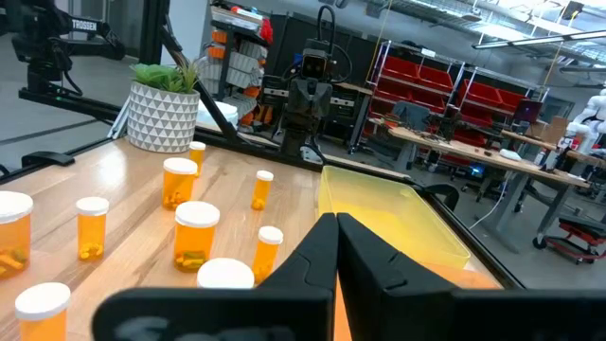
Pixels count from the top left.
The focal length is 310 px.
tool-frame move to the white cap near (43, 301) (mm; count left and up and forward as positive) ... [+173, -87, +53]
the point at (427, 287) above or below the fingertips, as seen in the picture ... below
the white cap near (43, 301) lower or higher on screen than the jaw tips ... lower
